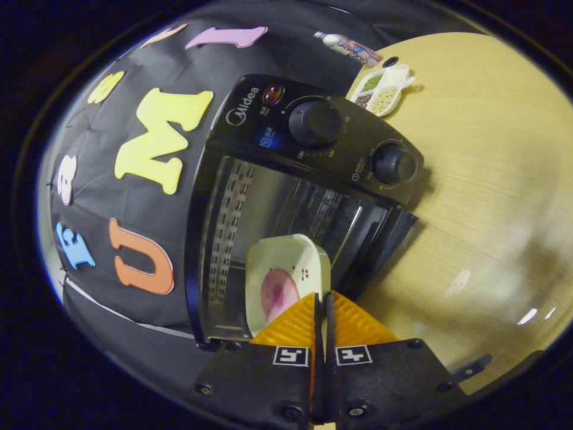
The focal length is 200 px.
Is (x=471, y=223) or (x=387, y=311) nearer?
(x=471, y=223)

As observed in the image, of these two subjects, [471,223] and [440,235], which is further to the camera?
[440,235]

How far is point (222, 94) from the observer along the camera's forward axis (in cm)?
41.9

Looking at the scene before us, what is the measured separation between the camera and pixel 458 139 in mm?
120

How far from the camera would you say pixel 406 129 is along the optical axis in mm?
195

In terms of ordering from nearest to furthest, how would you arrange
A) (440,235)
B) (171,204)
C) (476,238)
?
1. (476,238)
2. (440,235)
3. (171,204)

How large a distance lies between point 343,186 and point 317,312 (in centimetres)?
10.1

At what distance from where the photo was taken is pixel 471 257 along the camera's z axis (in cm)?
8.8

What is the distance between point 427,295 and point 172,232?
626mm

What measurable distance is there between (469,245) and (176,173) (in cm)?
61.6

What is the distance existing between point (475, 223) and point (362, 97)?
1.129 feet

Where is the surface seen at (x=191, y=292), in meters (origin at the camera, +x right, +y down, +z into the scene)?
(-0.089, 0.077, 0.143)

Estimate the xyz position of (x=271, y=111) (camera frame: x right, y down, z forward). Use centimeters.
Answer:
(-1.1, -6.9, 9.8)

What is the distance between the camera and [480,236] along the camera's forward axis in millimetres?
83

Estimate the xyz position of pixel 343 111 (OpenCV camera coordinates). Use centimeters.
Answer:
(3.5, -7.9, 10.6)

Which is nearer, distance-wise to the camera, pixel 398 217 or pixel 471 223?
pixel 471 223

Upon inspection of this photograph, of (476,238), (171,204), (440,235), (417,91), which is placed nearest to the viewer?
(476,238)

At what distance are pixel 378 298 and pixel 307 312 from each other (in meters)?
0.12

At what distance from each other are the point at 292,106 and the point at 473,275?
18.6 centimetres

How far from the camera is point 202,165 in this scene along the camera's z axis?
4.14 inches

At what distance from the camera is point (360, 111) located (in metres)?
0.11

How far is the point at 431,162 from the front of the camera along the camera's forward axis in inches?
5.80

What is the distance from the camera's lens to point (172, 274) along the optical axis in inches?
21.57
